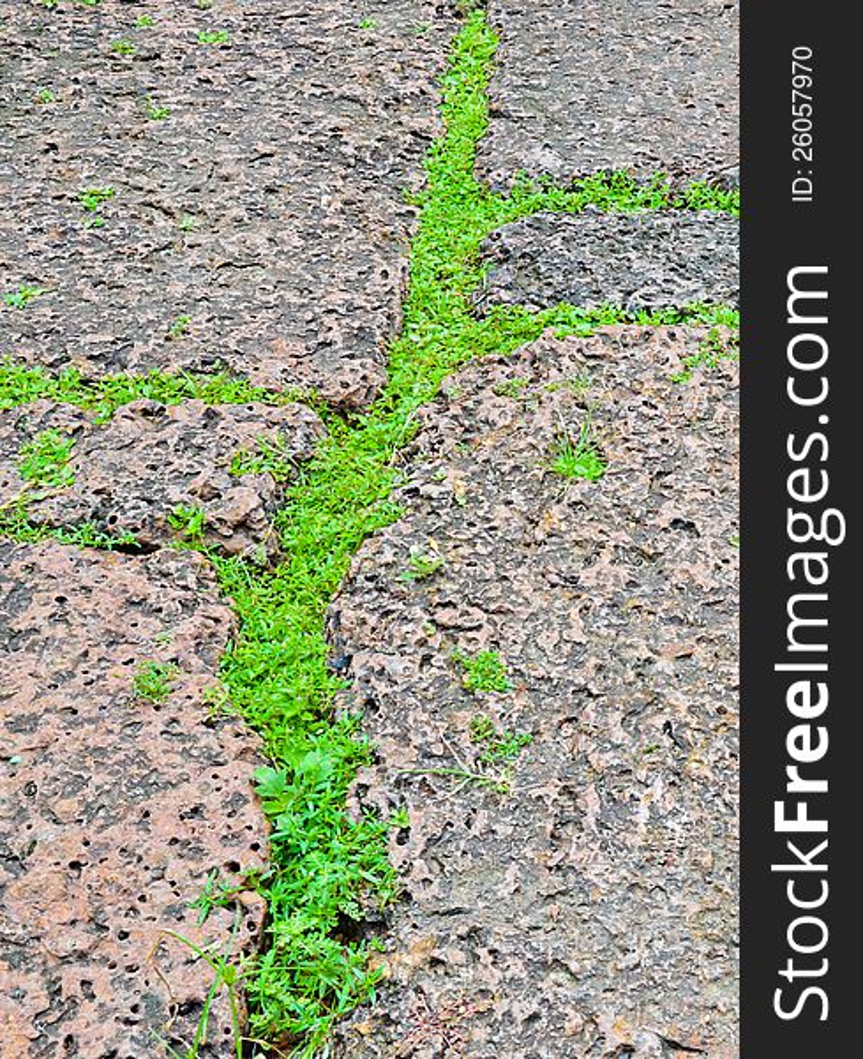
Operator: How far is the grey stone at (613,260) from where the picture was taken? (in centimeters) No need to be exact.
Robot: approx. 204 cm
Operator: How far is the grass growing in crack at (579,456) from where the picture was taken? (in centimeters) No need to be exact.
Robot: approx. 182 cm
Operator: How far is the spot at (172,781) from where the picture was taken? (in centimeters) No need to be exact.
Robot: approx. 158 cm
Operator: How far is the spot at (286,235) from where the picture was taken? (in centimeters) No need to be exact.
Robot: approx. 209 cm
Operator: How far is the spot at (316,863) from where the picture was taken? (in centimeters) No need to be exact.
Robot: approx. 154 cm
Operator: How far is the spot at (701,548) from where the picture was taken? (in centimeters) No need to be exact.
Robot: approx. 174 cm
